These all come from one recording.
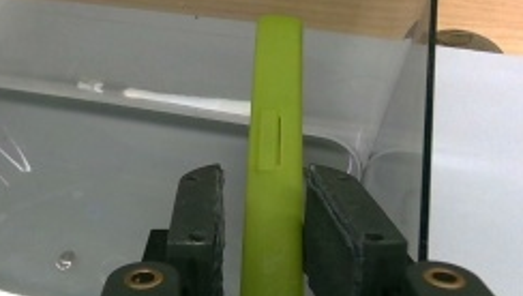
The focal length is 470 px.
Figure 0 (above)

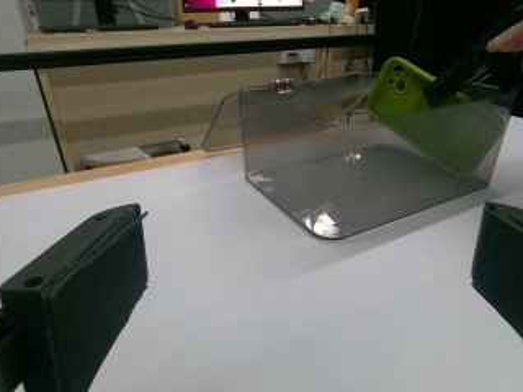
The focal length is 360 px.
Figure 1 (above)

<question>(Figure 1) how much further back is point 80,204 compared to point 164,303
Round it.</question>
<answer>Roughly 0.13 m.</answer>
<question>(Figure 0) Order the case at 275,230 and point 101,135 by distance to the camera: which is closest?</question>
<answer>The case at 275,230 is closest.</answer>
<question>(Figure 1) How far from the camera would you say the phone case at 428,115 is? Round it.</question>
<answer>That's 0.28 m.</answer>
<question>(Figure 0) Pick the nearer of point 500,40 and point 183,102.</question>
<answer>It's point 183,102.</answer>
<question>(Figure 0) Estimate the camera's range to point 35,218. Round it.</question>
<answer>0.20 m.</answer>
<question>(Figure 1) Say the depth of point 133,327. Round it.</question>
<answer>Roughly 0.21 m.</answer>
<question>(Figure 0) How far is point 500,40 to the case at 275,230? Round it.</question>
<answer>About 0.23 m, straight-line.</answer>
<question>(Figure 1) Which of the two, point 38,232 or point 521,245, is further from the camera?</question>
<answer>Point 38,232.</answer>
